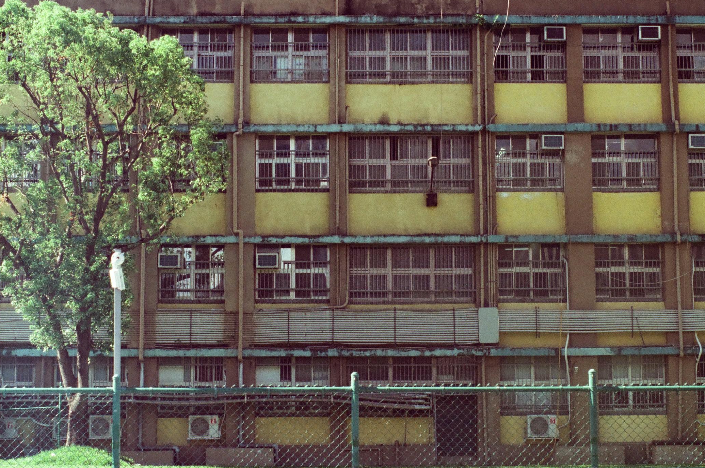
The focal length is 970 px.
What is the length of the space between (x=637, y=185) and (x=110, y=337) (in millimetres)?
14379

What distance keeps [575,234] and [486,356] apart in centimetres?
399

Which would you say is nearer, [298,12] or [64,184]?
[64,184]

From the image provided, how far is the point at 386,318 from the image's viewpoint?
25618 millimetres

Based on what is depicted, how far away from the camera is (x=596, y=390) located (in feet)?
31.0

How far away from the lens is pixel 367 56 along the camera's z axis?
26.2 metres

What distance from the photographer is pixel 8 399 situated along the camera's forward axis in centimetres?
2552

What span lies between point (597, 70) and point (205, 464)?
14.7 metres

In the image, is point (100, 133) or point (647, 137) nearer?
point (100, 133)

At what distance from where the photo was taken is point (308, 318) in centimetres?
2559

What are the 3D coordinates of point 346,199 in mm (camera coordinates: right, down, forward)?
(-172, -928, 25842)

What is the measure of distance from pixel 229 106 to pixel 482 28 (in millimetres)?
7095

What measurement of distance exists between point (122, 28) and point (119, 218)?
18.6 feet

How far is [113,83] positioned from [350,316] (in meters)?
8.61

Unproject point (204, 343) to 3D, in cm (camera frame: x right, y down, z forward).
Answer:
(-386, 284, 2546)

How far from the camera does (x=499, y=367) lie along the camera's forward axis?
2567 cm

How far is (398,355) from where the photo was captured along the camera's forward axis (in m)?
25.4

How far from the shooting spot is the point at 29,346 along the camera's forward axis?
25.4m

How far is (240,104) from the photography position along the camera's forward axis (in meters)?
25.6

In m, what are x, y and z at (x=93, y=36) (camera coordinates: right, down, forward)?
(-5.37, -4.08, 19.96)
